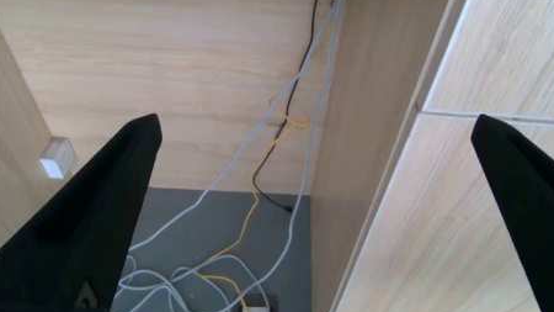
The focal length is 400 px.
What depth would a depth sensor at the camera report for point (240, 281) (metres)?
1.114
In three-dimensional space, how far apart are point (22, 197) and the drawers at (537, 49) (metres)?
1.122
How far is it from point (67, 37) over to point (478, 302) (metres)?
0.969
